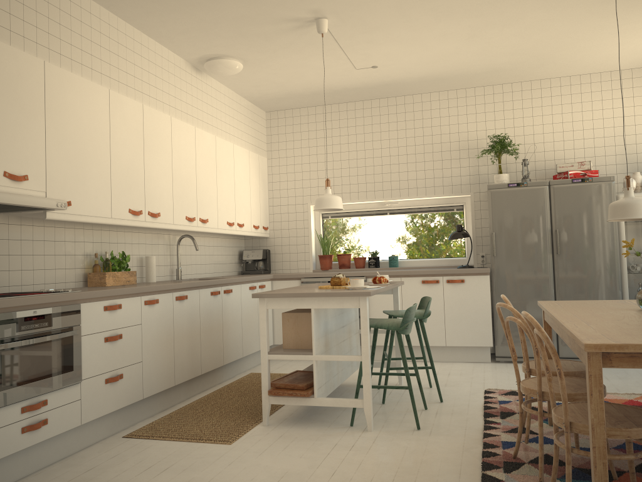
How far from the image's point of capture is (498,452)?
2926 millimetres

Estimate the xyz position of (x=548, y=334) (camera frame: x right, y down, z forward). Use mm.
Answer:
(1394, 599, 3402)

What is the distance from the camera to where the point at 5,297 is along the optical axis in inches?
109

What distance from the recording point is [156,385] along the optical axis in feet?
12.9

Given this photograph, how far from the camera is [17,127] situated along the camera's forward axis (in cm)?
314

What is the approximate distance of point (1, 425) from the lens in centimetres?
268

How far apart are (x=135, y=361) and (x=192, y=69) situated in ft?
9.03

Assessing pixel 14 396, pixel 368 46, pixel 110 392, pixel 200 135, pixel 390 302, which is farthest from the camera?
pixel 390 302

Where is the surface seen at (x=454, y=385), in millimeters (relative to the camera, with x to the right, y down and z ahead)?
(1107, 1223, 4596)

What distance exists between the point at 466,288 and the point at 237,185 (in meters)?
2.58

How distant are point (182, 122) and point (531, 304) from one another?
3.67 m

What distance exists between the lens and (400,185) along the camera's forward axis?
6.28 metres

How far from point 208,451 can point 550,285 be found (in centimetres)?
364

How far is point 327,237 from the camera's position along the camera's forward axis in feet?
22.0

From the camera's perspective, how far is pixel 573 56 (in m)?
5.23

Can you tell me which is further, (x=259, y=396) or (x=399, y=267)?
(x=399, y=267)

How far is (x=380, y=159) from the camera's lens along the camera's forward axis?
250 inches

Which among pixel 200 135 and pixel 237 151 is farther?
pixel 237 151

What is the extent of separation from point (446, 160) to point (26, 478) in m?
4.86

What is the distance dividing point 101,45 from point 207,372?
8.86ft

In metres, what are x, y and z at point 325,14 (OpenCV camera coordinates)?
(0.03, -1.66, 4.16)

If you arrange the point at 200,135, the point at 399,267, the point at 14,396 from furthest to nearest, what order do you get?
the point at 399,267 > the point at 200,135 > the point at 14,396
